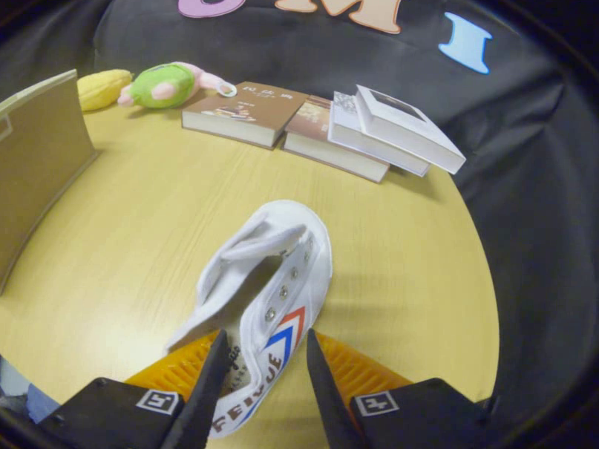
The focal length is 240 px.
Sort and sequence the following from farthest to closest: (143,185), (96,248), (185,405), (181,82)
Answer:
(181,82) → (143,185) → (96,248) → (185,405)

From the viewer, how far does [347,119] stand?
1.171ft

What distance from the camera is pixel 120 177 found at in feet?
0.83

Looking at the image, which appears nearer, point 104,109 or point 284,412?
point 284,412

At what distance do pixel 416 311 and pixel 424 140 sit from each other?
0.876ft

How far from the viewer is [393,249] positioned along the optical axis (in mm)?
296

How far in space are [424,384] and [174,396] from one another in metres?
0.10

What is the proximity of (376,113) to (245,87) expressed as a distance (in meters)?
0.33

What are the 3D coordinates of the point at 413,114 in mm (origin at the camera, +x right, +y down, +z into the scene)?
(226, -249, 394)

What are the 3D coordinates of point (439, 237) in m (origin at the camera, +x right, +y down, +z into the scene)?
(0.226, 0.018, 0.345)

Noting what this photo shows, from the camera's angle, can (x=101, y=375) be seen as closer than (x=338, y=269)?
Yes

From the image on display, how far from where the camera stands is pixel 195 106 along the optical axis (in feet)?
1.14

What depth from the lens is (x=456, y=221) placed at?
395 mm

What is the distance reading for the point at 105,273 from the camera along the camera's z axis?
177 mm

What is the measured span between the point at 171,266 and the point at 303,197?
18.9 cm

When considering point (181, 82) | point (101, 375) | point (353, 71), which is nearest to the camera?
point (101, 375)

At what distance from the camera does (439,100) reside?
58.6cm

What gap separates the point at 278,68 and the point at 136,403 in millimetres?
894

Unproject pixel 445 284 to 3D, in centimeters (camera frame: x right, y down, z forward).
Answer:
(20.3, 8.9, 28.2)

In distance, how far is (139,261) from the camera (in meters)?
0.20

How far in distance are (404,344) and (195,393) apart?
219mm

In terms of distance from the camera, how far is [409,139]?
31.2cm

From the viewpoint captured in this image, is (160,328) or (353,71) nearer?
(160,328)
